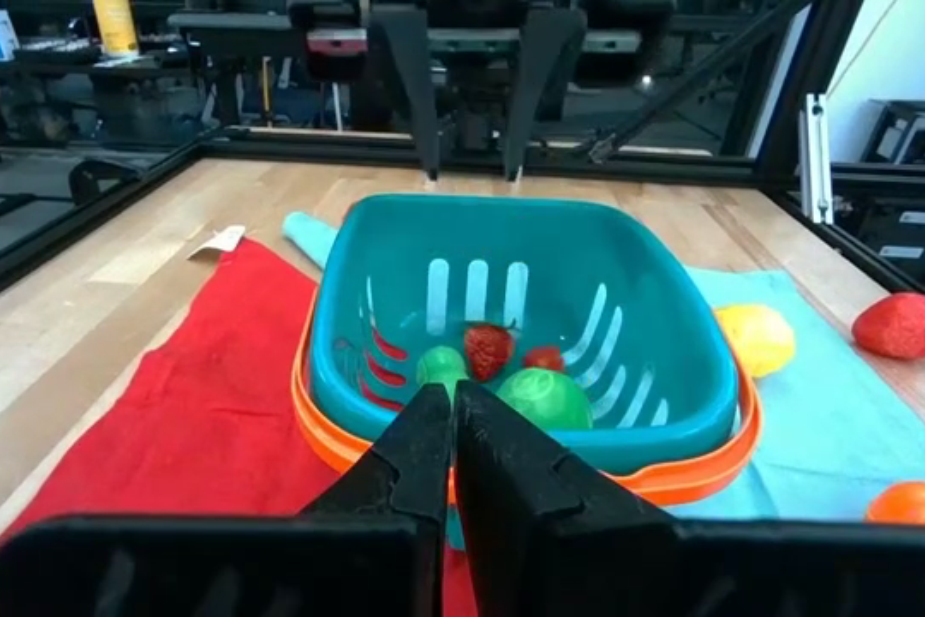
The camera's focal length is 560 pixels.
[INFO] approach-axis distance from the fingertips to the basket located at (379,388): 7.4 in
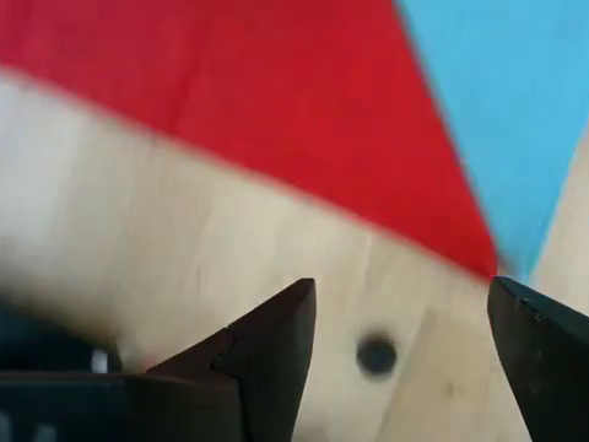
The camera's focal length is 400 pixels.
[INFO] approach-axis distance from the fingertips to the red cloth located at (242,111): 5.7 in
